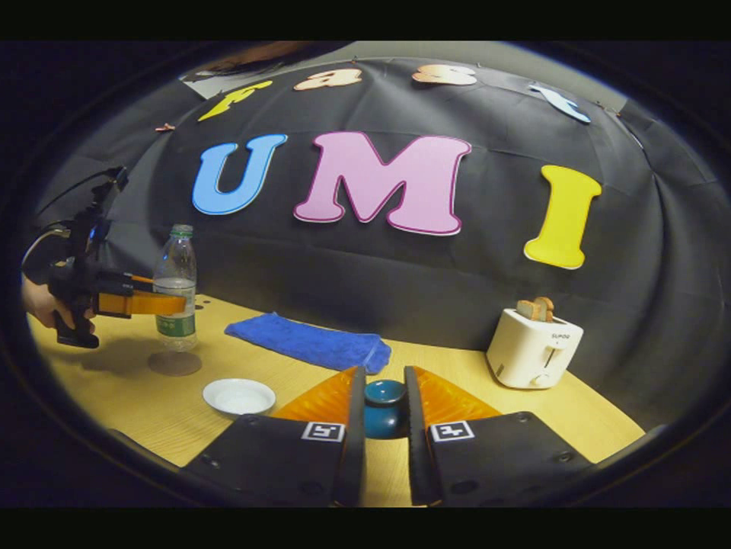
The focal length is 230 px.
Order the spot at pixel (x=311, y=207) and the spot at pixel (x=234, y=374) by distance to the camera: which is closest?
the spot at pixel (x=234, y=374)
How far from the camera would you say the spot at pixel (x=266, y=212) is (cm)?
52.8 cm
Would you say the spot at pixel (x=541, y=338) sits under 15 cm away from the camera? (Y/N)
N
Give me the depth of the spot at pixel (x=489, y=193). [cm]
41.7 cm
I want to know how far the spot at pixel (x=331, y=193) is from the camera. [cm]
48.5 cm
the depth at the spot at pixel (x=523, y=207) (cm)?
40.2 cm
